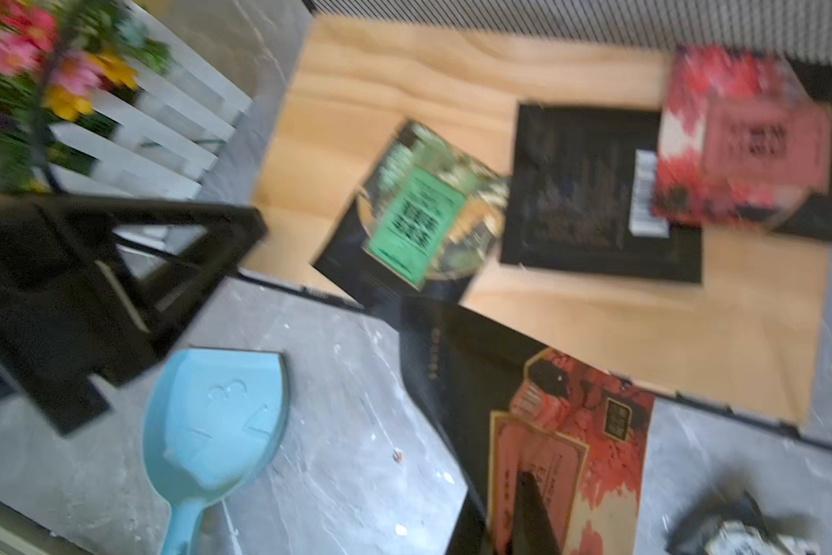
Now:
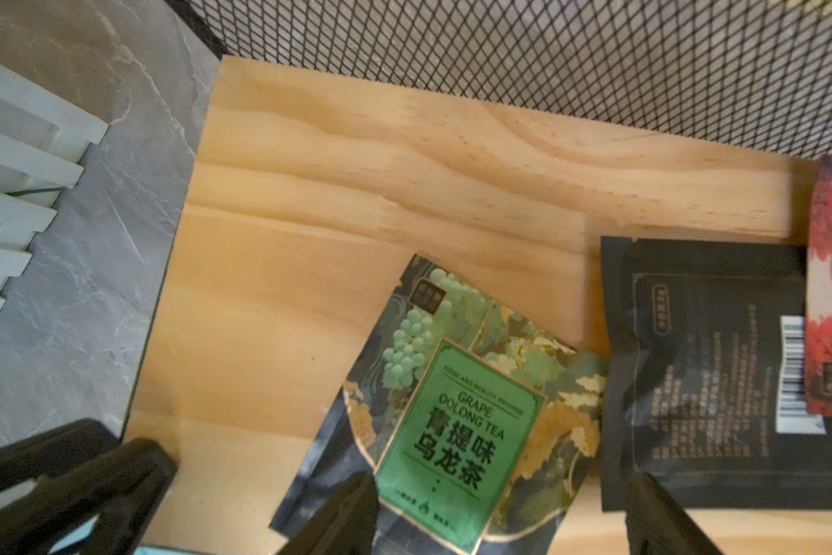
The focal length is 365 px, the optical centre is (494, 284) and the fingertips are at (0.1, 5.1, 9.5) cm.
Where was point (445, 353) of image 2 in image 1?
[415, 171]
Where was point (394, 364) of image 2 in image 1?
[385, 176]
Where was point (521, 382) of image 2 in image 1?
[457, 187]
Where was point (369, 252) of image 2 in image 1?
[383, 118]
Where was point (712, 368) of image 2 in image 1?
[581, 182]
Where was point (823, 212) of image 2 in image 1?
[677, 83]
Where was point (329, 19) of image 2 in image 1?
out of view
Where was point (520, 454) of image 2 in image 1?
[451, 227]
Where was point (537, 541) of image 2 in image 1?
[462, 285]
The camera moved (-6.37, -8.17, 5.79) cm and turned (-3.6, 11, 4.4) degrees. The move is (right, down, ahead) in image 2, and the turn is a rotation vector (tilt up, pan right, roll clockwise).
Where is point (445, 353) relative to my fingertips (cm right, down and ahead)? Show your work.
Match in image 1: (415, 171)
Lens distortion: small, but non-square pixels can throw off triangulation
Depth by eye ≈ 12.1 cm
Right of the camera ≈ -1.6 cm
Down from the camera ≈ 2.1 cm
Offset = (right, down, depth) - fingertips = (-1.6, 2.1, 12.1) - (0.1, 5.1, 9.5) = (-1.7, -3.0, 2.6) cm
Between the fingers? no
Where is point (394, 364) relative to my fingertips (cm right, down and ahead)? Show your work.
Match in image 1: (385, 176)
Lens distortion: small, but non-square pixels can throw off triangulation
Depth by eye ≈ 12.0 cm
Right of the camera = (x - centre x) * depth / focal length = (394 - 494) * 12.0 / 365 = -3.3 cm
Down from the camera = (y - centre y) * depth / focal length = (364 - 284) * 12.0 / 365 = 2.6 cm
Offset = (right, down, depth) - fingertips = (-3.3, 2.6, 12.0) - (0.1, 5.1, 9.5) = (-3.4, -2.5, 2.5) cm
Between the fingers? no
